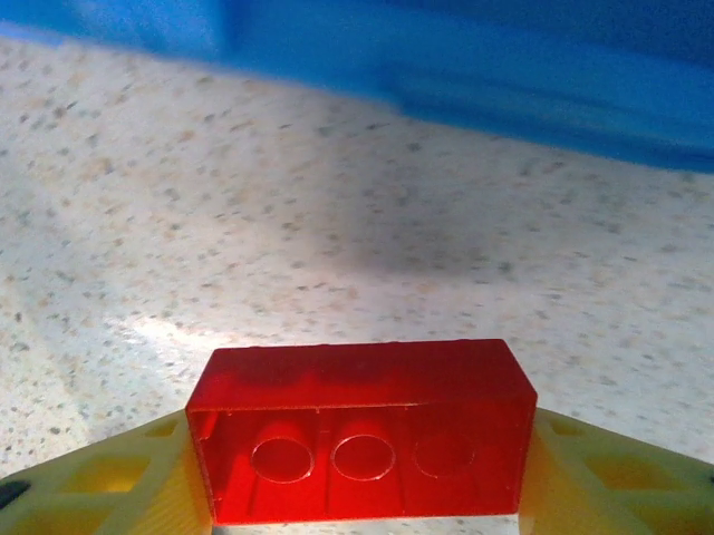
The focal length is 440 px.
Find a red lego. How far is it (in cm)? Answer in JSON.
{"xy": [415, 428], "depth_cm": 8.2}
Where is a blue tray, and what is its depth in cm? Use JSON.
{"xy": [606, 77], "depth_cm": 7.5}
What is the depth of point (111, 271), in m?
0.149
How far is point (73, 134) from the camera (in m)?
0.136
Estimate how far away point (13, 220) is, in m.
0.146
